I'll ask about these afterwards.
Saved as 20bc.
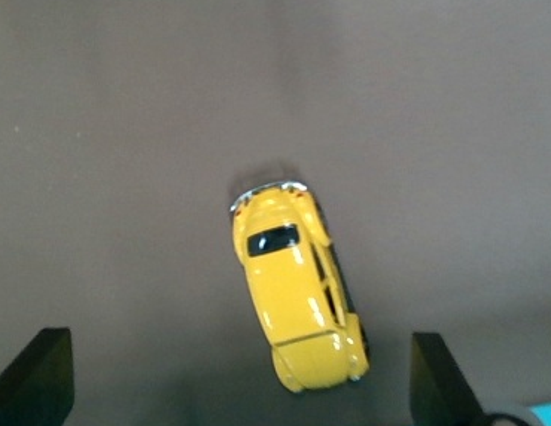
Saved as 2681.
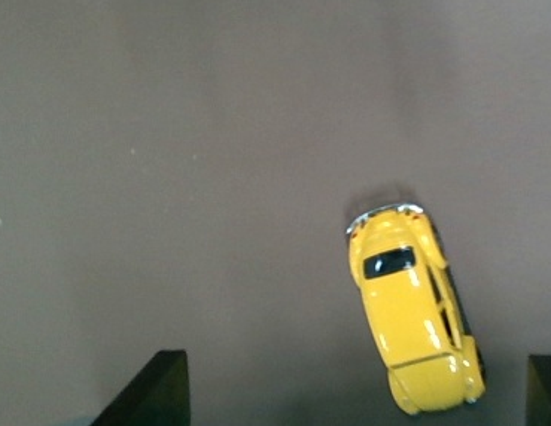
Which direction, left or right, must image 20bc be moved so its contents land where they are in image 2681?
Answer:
right
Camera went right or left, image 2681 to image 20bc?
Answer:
right
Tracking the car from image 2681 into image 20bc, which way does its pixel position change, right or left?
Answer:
left
